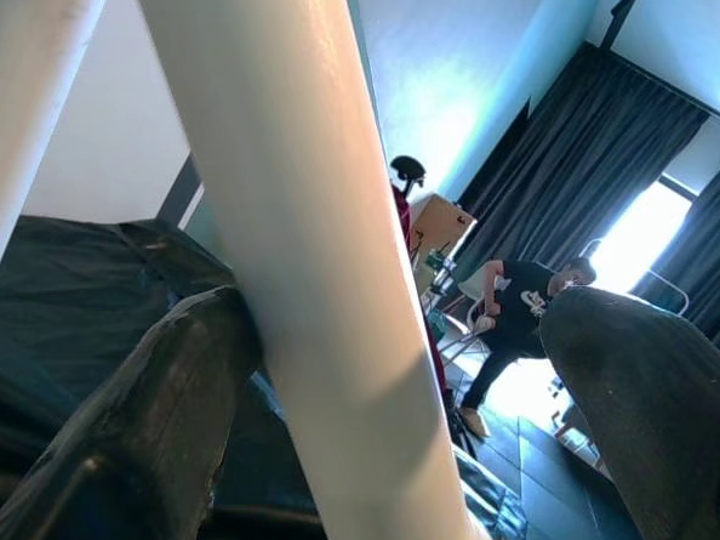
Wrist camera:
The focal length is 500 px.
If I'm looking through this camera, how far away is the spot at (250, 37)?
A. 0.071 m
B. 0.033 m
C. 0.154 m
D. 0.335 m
A.
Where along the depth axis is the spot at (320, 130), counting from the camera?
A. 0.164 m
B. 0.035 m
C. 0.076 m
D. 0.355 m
C.
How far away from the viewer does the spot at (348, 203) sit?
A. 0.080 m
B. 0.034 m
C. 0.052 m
A.
